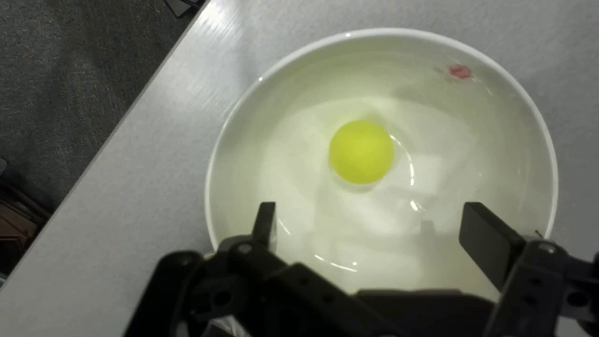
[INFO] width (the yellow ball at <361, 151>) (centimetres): 3.9
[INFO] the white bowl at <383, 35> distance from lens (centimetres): 15.1
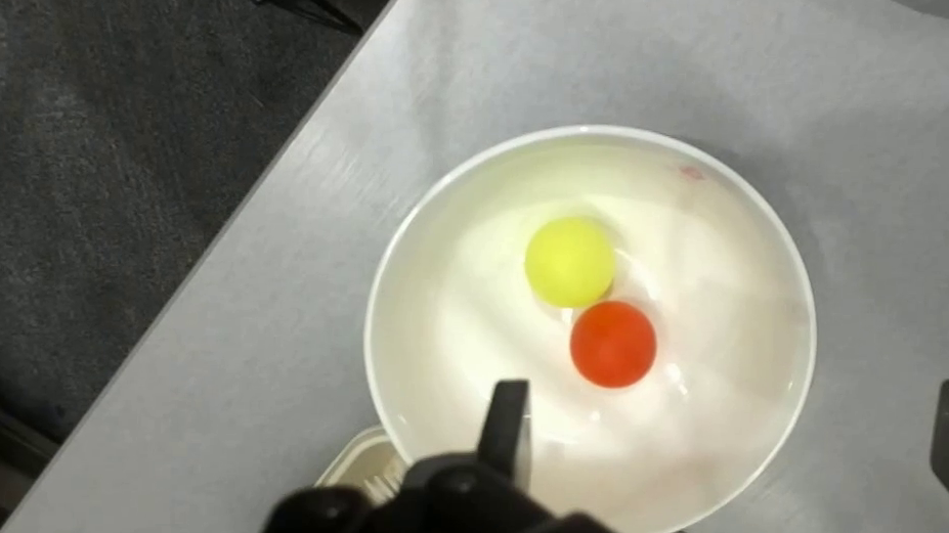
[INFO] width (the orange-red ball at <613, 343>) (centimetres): 3.8
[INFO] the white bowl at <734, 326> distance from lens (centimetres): 33.3
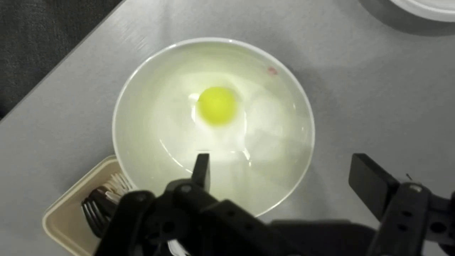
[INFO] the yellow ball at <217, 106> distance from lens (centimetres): 25.0
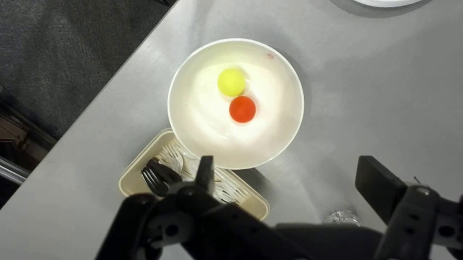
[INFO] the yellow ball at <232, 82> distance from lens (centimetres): 36.3
